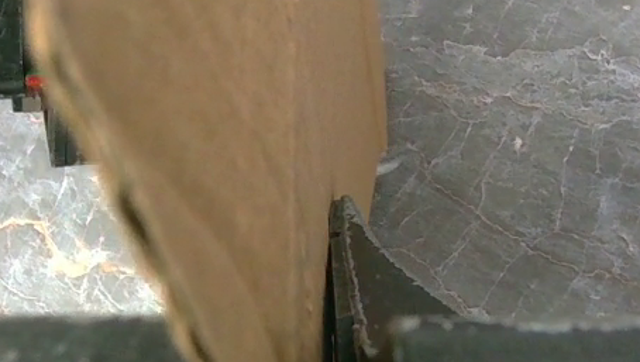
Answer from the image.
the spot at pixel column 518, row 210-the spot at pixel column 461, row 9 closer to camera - The spot at pixel column 518, row 210.
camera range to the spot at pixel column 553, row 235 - 229 millimetres.
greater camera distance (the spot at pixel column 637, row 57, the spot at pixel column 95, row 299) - The spot at pixel column 95, row 299.
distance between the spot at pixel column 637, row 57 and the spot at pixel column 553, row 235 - 81 millimetres.
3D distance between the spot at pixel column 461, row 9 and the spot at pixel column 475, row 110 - 53 millimetres.
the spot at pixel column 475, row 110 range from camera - 257 millimetres.
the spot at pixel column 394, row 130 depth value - 268 millimetres.
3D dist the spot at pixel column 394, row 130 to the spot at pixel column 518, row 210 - 64 millimetres.
